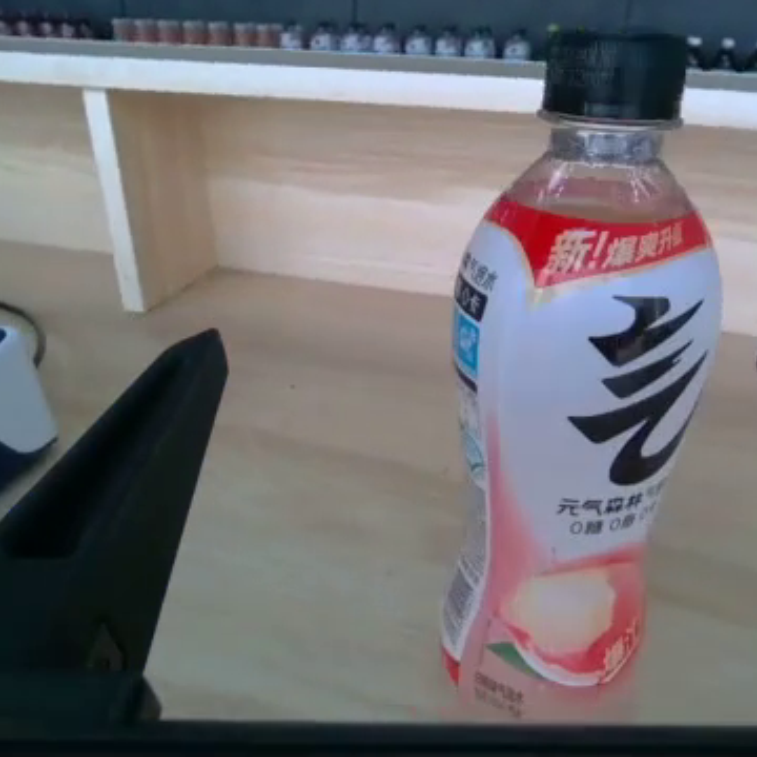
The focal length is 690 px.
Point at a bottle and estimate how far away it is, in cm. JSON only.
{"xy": [587, 284], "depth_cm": 13.9}
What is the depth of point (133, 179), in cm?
45.2
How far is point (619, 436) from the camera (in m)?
0.153
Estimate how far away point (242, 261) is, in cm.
54.9
